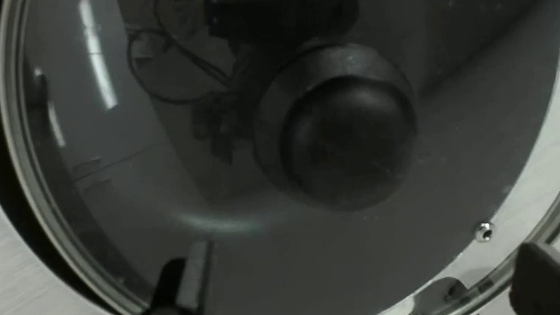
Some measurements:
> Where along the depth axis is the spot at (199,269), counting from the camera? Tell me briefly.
Around 13.5 centimeters.
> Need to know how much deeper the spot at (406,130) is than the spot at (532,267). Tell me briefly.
About 2.7 centimeters further away.
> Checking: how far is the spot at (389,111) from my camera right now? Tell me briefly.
It's roughly 17.5 centimeters from the lens.
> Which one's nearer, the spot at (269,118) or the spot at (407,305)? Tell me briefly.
I'd say the spot at (269,118).
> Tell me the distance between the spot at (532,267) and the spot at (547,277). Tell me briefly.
I get 0.7 centimeters.
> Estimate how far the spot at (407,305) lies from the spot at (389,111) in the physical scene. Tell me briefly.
approx 14.4 centimeters
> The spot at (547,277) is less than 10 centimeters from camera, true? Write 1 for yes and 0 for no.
0
